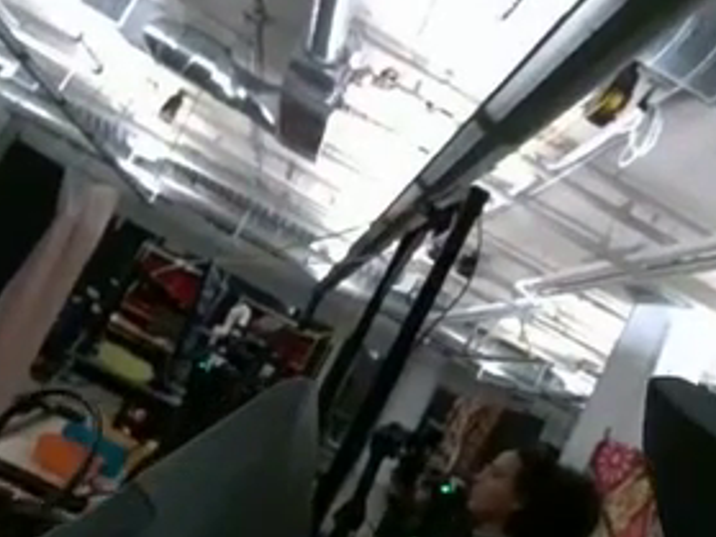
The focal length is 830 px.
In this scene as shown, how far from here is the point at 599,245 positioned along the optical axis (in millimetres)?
5144

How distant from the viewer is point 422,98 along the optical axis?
4.31 meters

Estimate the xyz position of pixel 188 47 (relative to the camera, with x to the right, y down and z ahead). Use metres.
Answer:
(-1.033, -1.361, 5.212)

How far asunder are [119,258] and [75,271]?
29.1cm

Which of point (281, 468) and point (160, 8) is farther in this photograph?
point (160, 8)

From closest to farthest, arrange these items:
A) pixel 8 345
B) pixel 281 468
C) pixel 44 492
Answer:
pixel 281 468
pixel 44 492
pixel 8 345

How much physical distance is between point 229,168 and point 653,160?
2.72m

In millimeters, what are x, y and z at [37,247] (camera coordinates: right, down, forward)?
(-1962, -127, 5255)

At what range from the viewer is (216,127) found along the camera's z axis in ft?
17.97

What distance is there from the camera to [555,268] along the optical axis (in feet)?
17.45

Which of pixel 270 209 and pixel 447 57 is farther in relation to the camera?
pixel 270 209

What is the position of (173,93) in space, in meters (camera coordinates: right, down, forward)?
(-1.178, -1.124, 5.453)

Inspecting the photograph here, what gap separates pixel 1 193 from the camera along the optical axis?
5.32 meters

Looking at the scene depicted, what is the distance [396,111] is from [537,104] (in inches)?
83.45

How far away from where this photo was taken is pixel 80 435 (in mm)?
2279

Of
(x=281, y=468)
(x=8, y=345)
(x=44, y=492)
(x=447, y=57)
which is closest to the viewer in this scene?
(x=281, y=468)

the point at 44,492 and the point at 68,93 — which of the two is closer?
the point at 44,492

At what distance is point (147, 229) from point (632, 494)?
3392mm

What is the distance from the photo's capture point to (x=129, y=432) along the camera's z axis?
281.9 centimetres

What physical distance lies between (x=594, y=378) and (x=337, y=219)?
1.98 m

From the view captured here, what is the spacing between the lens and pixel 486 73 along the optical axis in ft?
12.85

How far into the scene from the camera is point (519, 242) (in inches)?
212.26

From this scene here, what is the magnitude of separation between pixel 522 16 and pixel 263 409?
288.7 centimetres
